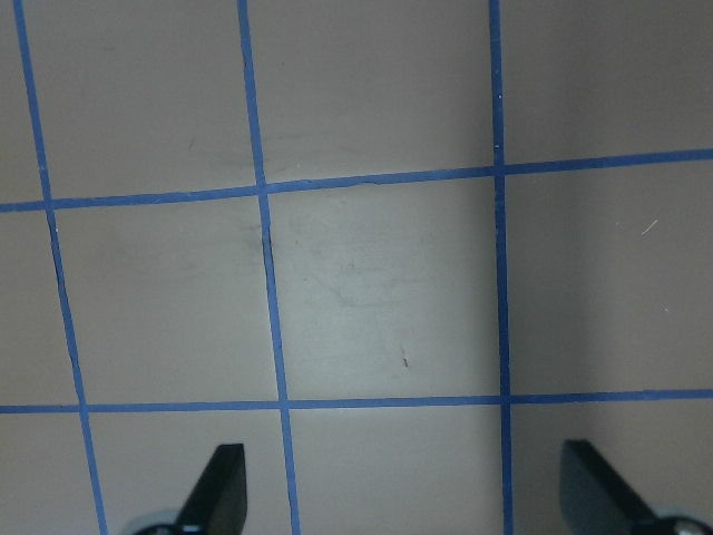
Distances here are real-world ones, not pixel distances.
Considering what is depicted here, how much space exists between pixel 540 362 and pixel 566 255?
11.4 cm

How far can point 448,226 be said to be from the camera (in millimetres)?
521

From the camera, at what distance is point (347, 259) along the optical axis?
1.765ft

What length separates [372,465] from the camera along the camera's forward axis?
0.574 metres

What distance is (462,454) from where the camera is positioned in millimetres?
560

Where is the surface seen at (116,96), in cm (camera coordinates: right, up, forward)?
(-25.5, 17.7, 53.5)

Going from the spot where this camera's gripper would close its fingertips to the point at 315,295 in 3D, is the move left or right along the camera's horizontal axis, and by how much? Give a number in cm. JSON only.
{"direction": "left", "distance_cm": 6.0}

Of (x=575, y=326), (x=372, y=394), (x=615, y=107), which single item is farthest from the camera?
(x=372, y=394)

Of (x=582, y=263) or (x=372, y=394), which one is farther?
(x=372, y=394)

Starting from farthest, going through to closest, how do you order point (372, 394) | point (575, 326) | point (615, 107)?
point (372, 394) > point (575, 326) > point (615, 107)

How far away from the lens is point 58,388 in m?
0.601

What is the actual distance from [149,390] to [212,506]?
525 millimetres

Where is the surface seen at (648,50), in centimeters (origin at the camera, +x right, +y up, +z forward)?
(26.5, 19.9, 47.3)

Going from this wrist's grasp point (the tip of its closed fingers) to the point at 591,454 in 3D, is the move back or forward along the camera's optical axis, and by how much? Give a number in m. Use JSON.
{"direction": "back", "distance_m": 0.027}

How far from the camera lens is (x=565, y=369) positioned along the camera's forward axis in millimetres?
532

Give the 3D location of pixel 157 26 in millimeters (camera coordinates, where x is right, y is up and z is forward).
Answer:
(-205, 242, 517)

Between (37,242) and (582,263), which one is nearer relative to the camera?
(582,263)

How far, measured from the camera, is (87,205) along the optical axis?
1.833 feet

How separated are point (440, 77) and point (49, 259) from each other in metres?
0.466

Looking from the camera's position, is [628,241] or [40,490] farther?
[40,490]

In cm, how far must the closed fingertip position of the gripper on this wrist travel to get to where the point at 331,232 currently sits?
38.8

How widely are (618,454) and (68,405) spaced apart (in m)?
0.619

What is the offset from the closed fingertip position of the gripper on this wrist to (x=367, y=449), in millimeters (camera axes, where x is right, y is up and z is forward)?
(-6, -145, 411)

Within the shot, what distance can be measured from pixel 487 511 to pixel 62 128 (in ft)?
2.030

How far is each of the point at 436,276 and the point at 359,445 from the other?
208 millimetres

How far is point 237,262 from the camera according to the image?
0.551 m

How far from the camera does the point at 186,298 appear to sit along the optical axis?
564 mm
